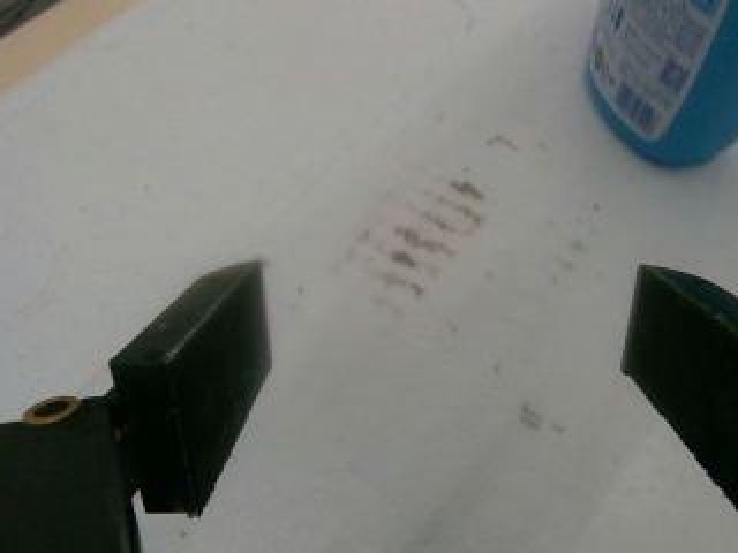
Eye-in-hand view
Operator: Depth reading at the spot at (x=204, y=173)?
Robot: Around 25 cm
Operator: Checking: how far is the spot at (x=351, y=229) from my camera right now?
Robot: Around 22 cm
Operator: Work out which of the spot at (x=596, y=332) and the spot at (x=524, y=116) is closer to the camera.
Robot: The spot at (x=596, y=332)
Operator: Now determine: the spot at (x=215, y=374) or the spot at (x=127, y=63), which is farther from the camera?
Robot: The spot at (x=127, y=63)
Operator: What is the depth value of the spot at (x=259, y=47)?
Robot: Around 29 cm
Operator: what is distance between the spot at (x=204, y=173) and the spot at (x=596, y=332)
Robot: Around 19 cm
